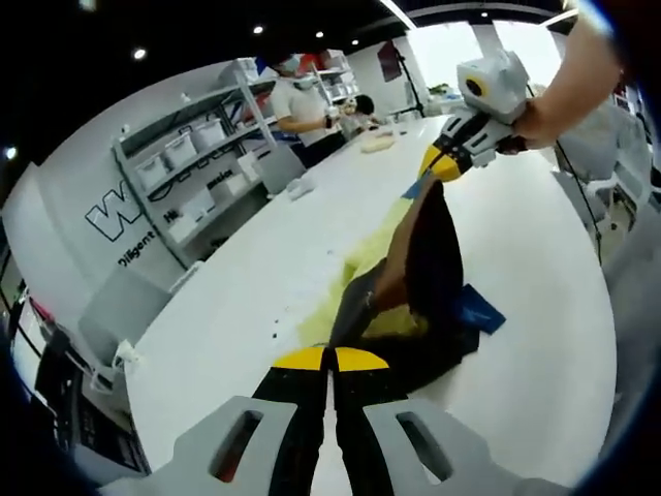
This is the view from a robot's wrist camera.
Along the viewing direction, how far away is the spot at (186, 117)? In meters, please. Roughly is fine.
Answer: 1.7
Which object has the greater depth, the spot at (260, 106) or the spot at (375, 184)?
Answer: spot at (260, 106)
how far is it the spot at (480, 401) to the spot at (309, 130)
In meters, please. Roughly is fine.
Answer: 1.5
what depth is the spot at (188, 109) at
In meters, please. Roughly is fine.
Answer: 1.5
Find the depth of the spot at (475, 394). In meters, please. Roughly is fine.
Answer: 0.2
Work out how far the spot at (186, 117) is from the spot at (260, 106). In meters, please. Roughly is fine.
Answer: 1.1
